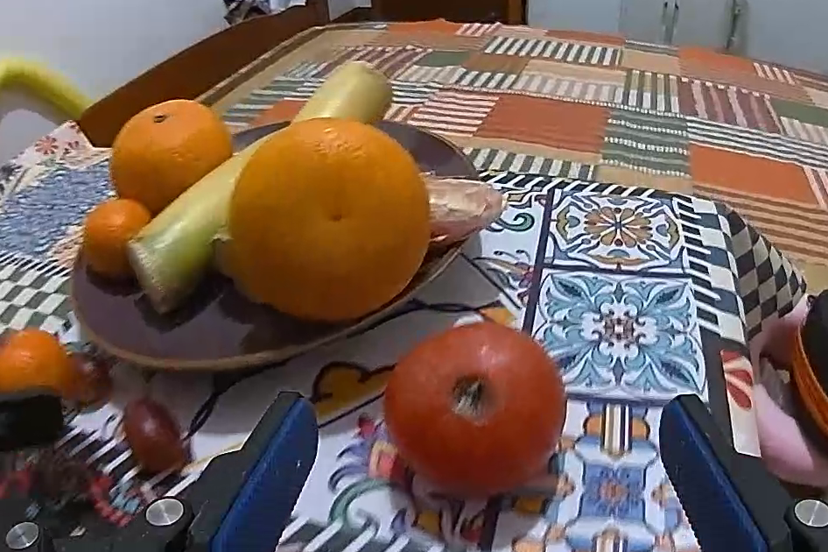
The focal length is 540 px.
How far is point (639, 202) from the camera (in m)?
0.267
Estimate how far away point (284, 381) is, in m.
0.180
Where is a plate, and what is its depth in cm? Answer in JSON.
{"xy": [216, 328], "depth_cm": 18.4}
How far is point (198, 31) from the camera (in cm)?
158.9
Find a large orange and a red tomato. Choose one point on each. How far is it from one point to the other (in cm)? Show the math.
Large orange: pixel (327, 209), depth ≈ 14.4 cm
Red tomato: pixel (473, 403), depth ≈ 12.5 cm
Offset in the image plane ≈ 6.3 cm
Depth offset = 14.4 - 12.5 = 1.9 cm
Distance = √(offset in the image plane² + depth offset²) = √(6.3² + 1.9²) = 6.6 cm
